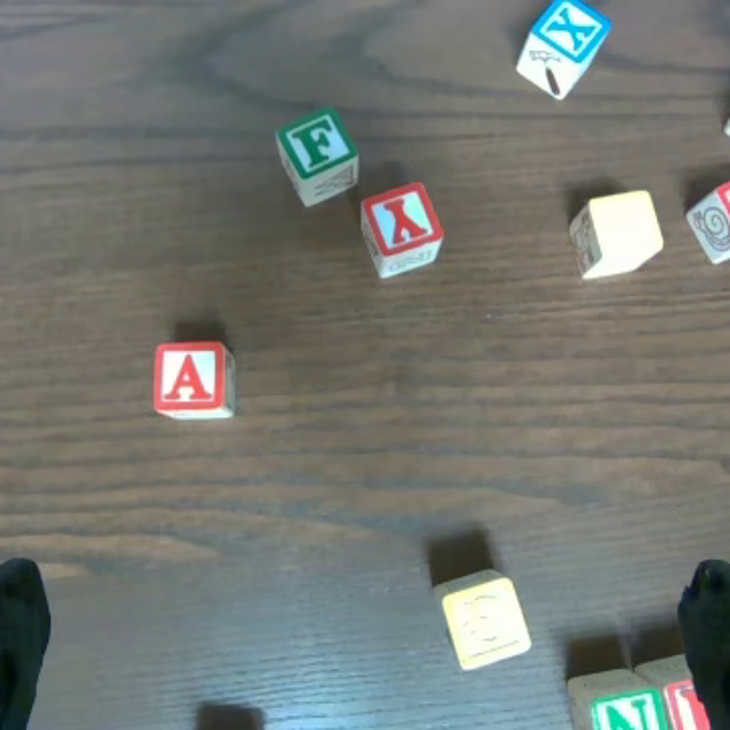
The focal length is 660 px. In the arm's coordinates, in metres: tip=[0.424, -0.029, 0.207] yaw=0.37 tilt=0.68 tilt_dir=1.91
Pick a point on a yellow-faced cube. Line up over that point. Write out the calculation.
Yellow-faced cube: pixel (479, 597)
Going straight down, the gripper lands at: (342, 541)
Error right in the picture ≈ 0.057 m
Error up in the picture ≈ -0.021 m
Picture right, in the arm's axes = (cos(yaw), sin(yaw)) = (cos(0.37), sin(0.37)) = (0.932, 0.362)
Picture up, in the arm's axes = (-sin(yaw), cos(yaw)) = (-0.362, 0.932)
Move = error right * picture right + error up * picture up = 0.057 * (0.932, 0.362) + (-0.021) * (-0.362, 0.932) = (0.061, 0.001) m
Target = tip + move = (0.424, -0.029) + (0.061, 0.001) = (0.485, -0.028) m
Length of the move = sqrt(0.061^2 + 0.001^2) = 0.061 m
Lined up before the move (within 0.02 m)? 0.061 >= 0.02, so no
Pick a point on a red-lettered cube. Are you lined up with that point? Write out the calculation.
Red-lettered cube: pixel (195, 384)
Going straight down, the gripper lands at: (342, 541)
Error right in the picture ≈ -0.066 m
Error up in the picture ≈ 0.066 m
Picture right, in the arm's axes = (cos(yaw), sin(yaw)) = (cos(0.37), sin(0.37)) = (0.932, 0.362)
Picture up, in the arm's axes = (-sin(yaw), cos(yaw)) = (-0.362, 0.932)
Move = error right * picture right + error up * picture up = -0.066 * (0.932, 0.362) + 0.066 * (-0.362, 0.932) = (-0.085, 0.038) m
Target = tip + move = (0.424, -0.029) + (-0.085, 0.038) = (0.339, 0.009) m
Length of the move = sqrt((-0.085)^2 + 0.038^2) = 0.093 m
Lined up (within 0.02 m)? 0.093 >= 0.02, so no
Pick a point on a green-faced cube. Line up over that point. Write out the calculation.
Green-faced cube: pixel (317, 144)
Going straight down, the gripper lands at: (342, 541)
Error right in the picture ≈ -0.015 m
Error up in the picture ≈ 0.180 m
Picture right, in the arm's axes = (cos(yaw), sin(yaw)) = (cos(0.37), sin(0.37)) = (0.932, 0.362)
Picture up, in the arm's axes = (-sin(yaw), cos(yaw)) = (-0.362, 0.932)
Move = error right * picture right + error up * picture up = -0.015 * (0.932, 0.362) + 0.180 * (-0.362, 0.932) = (-0.079, 0.162) m
Target = tip + move = (0.424, -0.029) + (-0.079, 0.162) = (0.345, 0.133) m
Length of the move = sqrt((-0.079)^2 + 0.162^2) = 0.180 m
Lined up before the move (within 0.02 m)? 0.180 >= 0.02, so no
